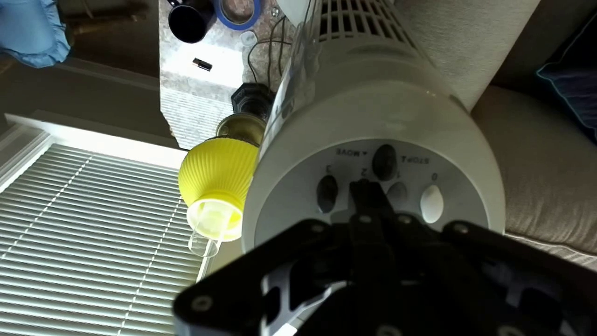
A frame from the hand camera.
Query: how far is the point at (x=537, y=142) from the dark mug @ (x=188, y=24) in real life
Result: 887 millimeters
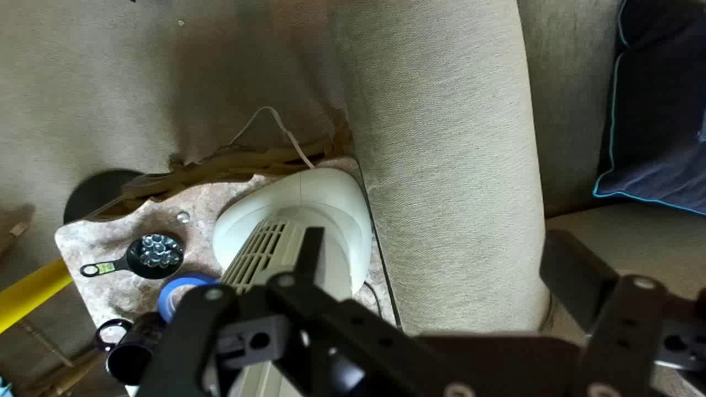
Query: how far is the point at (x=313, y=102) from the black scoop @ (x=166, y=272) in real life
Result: 648 millimeters
